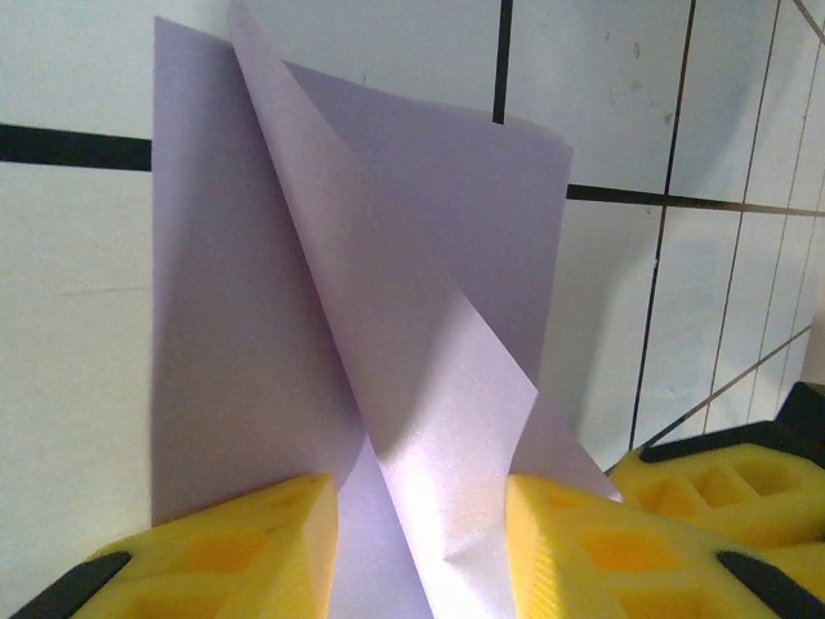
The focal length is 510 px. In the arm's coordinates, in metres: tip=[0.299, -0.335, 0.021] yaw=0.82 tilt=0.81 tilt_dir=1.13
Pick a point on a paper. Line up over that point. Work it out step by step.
Paper: pixel (422, 209)
Going straight down, the gripper lands at: (417, 498)
Error right in the image ≈ 0.014 m
Error up in the image ≈ 0.051 m
Image right, in the arm's axes = (cos(yaw), sin(yaw)) = (cos(0.82), sin(0.82)) = (0.682, 0.731)
Image up, in the arm's axes = (-sin(yaw), cos(yaw)) = (-0.731, 0.682)
Move = error right × image right + error up × image up = 0.014 × (0.682, 0.731) + 0.051 × (-0.731, 0.682) = (-0.028, 0.045) m
New position = tip + move = (0.299, -0.335) + (-0.028, 0.045) = (0.271, -0.290) m
Distance to move = √((-0.028)² + 0.045²) = 0.053 m
Lined up before moving (within 0.02 m)? 0.053 ≥ 0.02, so no
